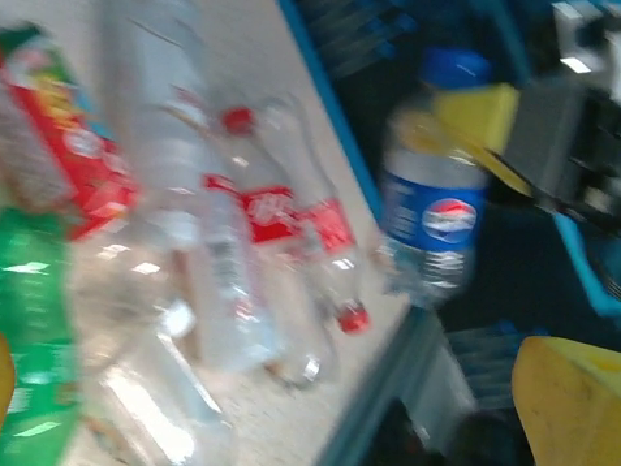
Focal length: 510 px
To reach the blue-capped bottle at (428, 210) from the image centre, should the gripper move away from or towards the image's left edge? away from
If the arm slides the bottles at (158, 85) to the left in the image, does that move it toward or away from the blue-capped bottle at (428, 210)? away from
